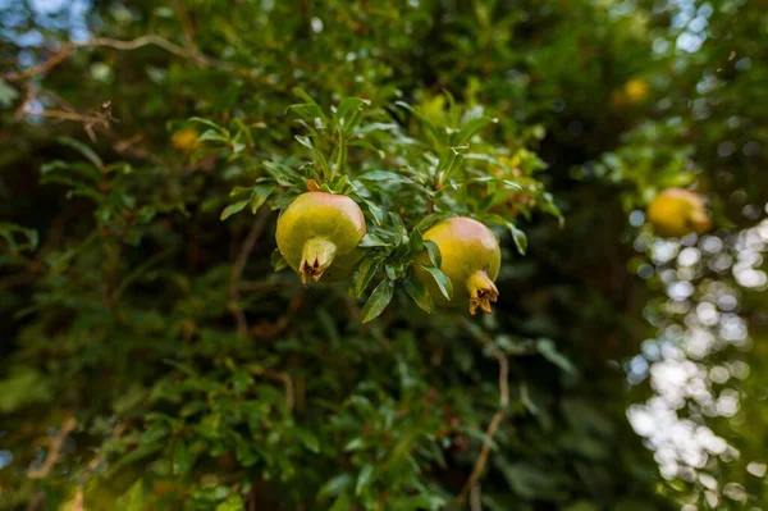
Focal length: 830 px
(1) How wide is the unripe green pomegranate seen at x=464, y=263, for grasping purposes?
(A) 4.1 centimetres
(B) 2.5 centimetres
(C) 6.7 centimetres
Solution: (C) 6.7 centimetres
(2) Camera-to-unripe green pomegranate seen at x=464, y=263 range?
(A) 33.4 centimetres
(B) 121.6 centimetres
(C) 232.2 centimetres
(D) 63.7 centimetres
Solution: (D) 63.7 centimetres
